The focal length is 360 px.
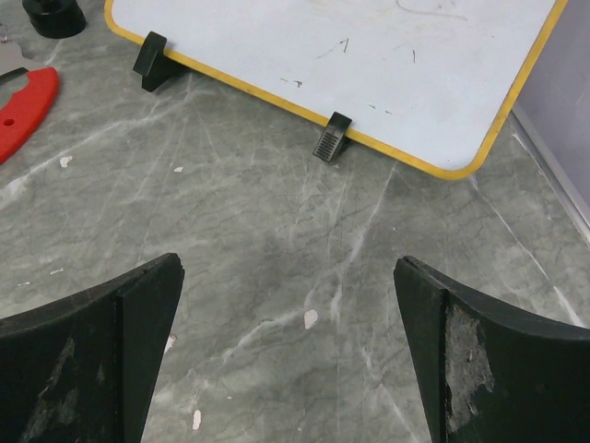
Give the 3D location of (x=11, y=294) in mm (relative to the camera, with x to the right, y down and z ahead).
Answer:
(-159, 42, 196)

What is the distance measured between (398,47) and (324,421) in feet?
0.736

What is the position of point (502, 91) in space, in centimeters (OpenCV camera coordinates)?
(12.4, -7.8, 22.1)

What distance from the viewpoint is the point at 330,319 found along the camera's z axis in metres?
0.203

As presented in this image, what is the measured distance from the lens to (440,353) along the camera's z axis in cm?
10.2

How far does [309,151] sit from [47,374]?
21.6 cm

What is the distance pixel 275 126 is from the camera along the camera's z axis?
273 mm

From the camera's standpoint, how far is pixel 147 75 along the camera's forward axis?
25.7cm

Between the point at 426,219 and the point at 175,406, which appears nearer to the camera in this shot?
the point at 175,406

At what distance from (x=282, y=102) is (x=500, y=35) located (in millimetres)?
143

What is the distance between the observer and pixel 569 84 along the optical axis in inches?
11.83

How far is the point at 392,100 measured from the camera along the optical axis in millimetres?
234

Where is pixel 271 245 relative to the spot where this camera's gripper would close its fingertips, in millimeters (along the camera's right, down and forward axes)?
(-16, -1, 74)

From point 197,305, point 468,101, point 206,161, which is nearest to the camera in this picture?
point 197,305

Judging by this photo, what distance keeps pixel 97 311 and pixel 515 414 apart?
9.5 centimetres

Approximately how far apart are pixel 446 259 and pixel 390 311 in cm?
5.3

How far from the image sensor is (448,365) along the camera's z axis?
0.097 m

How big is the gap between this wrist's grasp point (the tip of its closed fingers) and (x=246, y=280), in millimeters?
71

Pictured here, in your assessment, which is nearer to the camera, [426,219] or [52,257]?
[52,257]

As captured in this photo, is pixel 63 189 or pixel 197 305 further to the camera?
pixel 63 189

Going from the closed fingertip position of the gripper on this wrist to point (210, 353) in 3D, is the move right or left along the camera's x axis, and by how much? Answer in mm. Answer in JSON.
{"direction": "left", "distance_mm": 45}

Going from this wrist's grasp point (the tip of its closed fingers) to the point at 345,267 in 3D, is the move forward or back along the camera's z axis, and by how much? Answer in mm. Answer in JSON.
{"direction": "forward", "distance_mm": 71}

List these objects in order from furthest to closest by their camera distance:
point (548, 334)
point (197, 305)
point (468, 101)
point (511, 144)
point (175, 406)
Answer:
point (511, 144) → point (468, 101) → point (197, 305) → point (175, 406) → point (548, 334)

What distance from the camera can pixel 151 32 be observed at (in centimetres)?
25.3

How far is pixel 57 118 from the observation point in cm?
26.1

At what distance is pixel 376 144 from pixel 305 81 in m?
0.065

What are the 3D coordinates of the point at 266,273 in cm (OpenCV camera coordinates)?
(-2.1, 3.2, 21.4)
